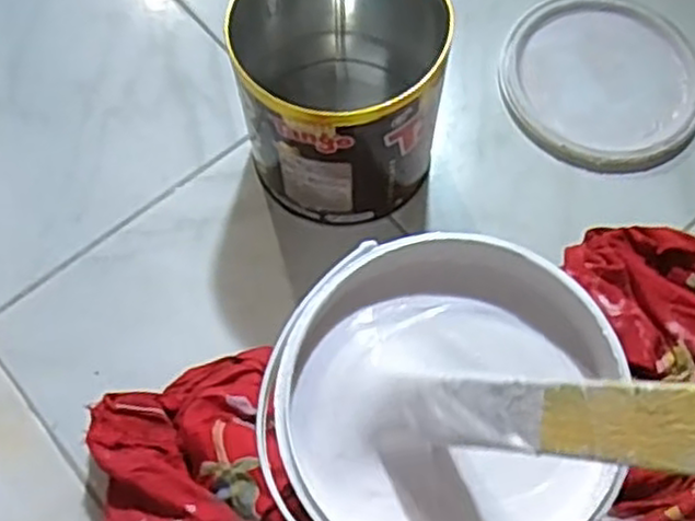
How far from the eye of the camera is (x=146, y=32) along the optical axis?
2.374 ft

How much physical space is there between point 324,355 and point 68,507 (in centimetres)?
25.2

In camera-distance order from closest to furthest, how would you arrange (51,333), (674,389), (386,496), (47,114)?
(674,389) < (386,496) < (51,333) < (47,114)

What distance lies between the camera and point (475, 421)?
0.348 meters

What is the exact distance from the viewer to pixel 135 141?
2.213 ft

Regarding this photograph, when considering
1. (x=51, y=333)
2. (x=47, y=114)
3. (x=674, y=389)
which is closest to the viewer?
(x=674, y=389)

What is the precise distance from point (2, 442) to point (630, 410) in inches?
18.36

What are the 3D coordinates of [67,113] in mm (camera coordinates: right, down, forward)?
(-240, -126, 686)

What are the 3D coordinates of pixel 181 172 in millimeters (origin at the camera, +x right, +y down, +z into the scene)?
(-139, -74, 664)

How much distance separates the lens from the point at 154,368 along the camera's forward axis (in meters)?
0.600

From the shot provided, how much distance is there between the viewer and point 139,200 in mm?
653

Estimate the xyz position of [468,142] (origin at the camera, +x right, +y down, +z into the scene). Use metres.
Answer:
(0.105, -0.101, 0.677)

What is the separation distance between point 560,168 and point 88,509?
452mm

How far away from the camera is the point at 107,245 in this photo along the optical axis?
63.5cm

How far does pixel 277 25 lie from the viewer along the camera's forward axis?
1.765 feet

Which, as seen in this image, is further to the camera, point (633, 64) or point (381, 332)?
point (633, 64)

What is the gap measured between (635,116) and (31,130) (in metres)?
0.522

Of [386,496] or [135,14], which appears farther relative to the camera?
[135,14]

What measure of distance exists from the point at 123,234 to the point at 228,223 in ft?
0.274

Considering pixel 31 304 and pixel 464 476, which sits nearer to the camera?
pixel 464 476

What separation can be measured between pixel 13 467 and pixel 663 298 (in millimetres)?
470

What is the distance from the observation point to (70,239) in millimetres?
636

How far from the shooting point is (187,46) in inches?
28.22
